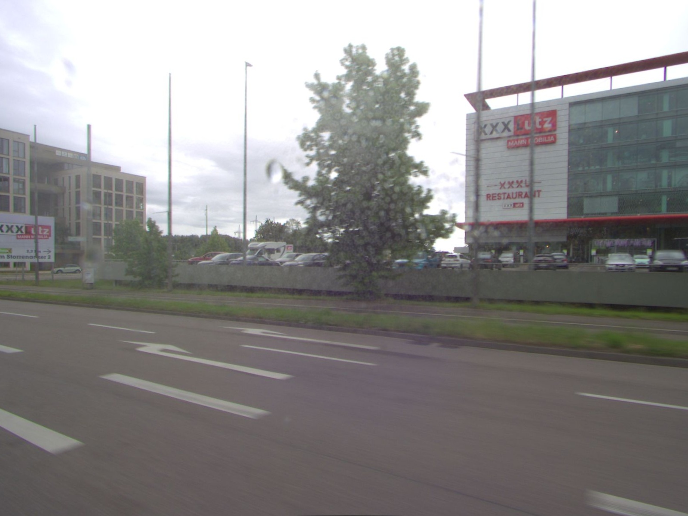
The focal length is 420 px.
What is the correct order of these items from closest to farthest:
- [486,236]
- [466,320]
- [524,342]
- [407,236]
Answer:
1. [524,342]
2. [466,320]
3. [407,236]
4. [486,236]

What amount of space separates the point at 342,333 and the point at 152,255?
18328mm

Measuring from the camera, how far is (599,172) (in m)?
62.5

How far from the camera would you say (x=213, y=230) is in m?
67.2

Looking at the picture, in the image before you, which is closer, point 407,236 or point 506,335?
point 506,335

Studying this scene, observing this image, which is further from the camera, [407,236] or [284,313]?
[407,236]

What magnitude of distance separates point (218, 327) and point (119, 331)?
7.42 ft

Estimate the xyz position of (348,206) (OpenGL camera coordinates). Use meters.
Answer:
(0.14, 1.80, -15.41)

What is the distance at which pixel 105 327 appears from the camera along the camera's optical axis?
10.6 m

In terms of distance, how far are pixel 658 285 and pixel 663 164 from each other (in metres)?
54.9

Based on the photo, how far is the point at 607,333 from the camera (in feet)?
27.8

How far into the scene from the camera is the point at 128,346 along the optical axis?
322 inches

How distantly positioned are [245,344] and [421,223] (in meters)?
9.03

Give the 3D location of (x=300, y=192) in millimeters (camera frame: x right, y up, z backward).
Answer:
(-1596, 2322, -15646)

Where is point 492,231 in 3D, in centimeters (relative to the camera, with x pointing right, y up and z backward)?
(2464, 413, -7011)

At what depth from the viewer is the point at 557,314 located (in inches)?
480

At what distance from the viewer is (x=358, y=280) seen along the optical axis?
16.6 metres

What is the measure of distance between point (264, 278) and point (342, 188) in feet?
36.9

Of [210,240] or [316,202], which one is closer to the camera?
[316,202]

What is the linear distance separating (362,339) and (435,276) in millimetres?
12092

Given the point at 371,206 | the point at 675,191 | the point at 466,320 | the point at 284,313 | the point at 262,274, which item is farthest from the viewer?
the point at 675,191

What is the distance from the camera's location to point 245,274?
27.3 meters

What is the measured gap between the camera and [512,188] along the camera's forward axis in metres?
68.6
